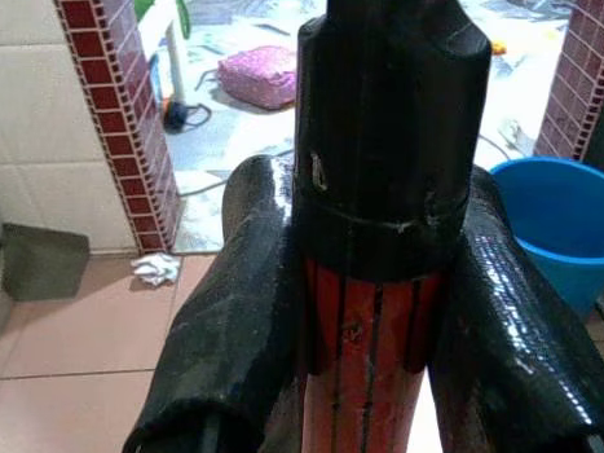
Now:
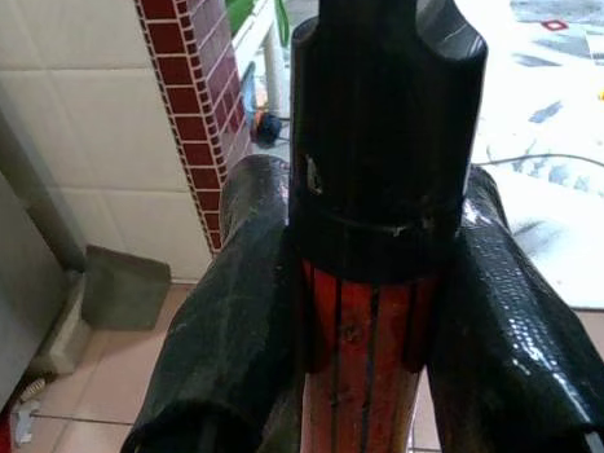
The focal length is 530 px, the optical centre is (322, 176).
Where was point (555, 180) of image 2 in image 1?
hidden
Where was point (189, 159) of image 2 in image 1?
[104, 127]
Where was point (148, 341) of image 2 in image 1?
[70, 306]
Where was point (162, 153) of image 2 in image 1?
[77, 125]
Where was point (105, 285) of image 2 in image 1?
[24, 259]
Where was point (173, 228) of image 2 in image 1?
[90, 198]
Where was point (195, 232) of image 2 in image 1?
[112, 200]
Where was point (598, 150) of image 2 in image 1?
hidden
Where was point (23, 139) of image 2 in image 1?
out of view
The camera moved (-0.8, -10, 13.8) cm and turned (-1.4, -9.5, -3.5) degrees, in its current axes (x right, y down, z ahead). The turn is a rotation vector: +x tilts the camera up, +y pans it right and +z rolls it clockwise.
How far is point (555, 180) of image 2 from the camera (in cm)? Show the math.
In image 1: hidden, so can't triangulate
Estimated depth ~ 121.7 cm
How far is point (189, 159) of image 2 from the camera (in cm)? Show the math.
In image 1: (104, 127)
Lens distortion: small
With the camera's turn undone = (104, 127) rotated by (1.4, 9.5, 3.5) degrees = (204, 107)
Parallax in y = 107 - 159 = -52 px
Pixels from centre = 107 - 176 = -69 px
Depth = (focal length * move down - pixels from centre * move ahead) / parallax = (530 * (-10) - (-69) * 13.8) / (-52) = (-5300 - (-952.2)) / (-52) = -4347.8 / (-52) = 83.6 cm
